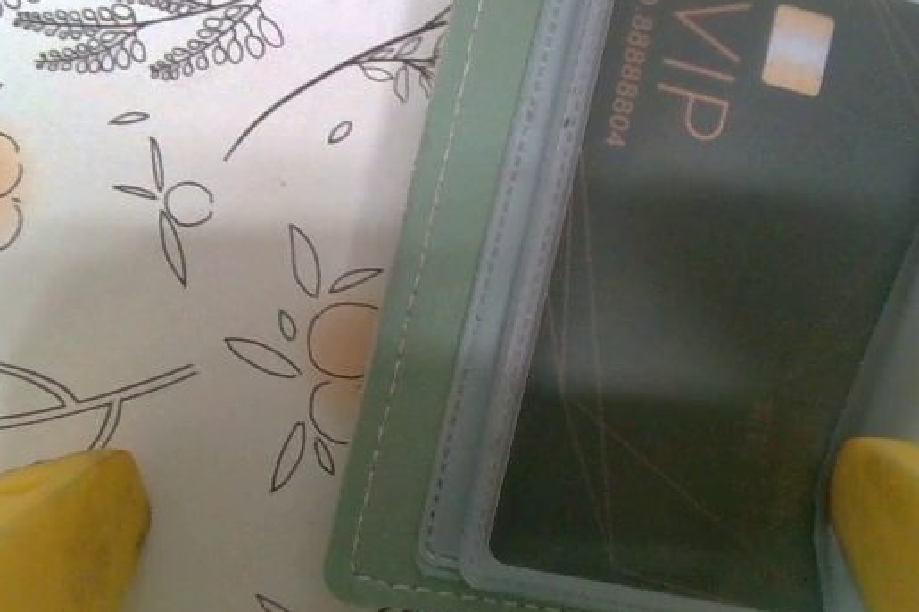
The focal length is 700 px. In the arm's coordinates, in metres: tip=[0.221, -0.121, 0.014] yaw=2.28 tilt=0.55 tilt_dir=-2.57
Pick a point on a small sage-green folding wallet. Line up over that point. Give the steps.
Small sage-green folding wallet: pixel (411, 329)
Spot straight below the gripper: (483, 476)
Gap right in the picture: about -0.009 m
Gap up in the picture: about 0.020 m
Picture right, in the arm's axes = (cos(yaw), sin(yaw)) = (cos(2.28), sin(2.28)) = (-0.651, 0.759)
Picture up, in the arm's axes = (-sin(yaw), cos(yaw)) = (-0.759, -0.651)
Move = gap right * picture right + gap up * picture up = -0.009 * (-0.651, 0.759) + 0.020 * (-0.759, -0.651) = (-0.009, -0.020) m
Target = tip + move = (0.221, -0.121) + (-0.009, -0.020) = (0.212, -0.141) m
Distance to move = sqrt((-0.009)^2 + (-0.020)^2) = 0.022 m
Lined up before the move (within 0.02 m)? 0.022 >= 0.02, so no
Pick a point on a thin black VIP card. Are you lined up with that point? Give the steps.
Thin black VIP card: pixel (732, 293)
Spot straight below the gripper: (483, 476)
Gap right in the picture: about 0.034 m
Gap up in the picture: about 0.024 m
Picture right, in the arm's axes = (cos(yaw), sin(yaw)) = (cos(2.28), sin(2.28)) = (-0.651, 0.759)
Picture up, in the arm's axes = (-sin(yaw), cos(yaw)) = (-0.759, -0.651)
Move = gap right * picture right + gap up * picture up = 0.034 * (-0.651, 0.759) + 0.024 * (-0.759, -0.651) = (-0.040, 0.010) m
Target = tip + move = (0.221, -0.121) + (-0.040, 0.010) = (0.181, -0.111) m
Distance to move = sqrt((-0.040)^2 + 0.010^2) = 0.041 m
Lined up (within 0.02 m)? 0.041 >= 0.02, so no
